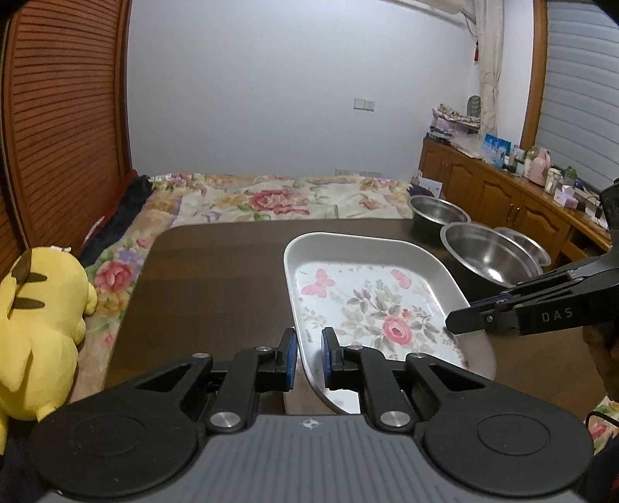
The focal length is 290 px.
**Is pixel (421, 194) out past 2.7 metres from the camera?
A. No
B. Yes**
A

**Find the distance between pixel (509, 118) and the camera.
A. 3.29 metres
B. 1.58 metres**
B

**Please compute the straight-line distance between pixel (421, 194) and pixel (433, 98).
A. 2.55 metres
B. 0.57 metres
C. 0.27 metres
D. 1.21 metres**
D

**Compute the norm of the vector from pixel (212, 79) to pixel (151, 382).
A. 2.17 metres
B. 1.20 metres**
A

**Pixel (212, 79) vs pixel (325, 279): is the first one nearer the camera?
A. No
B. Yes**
A

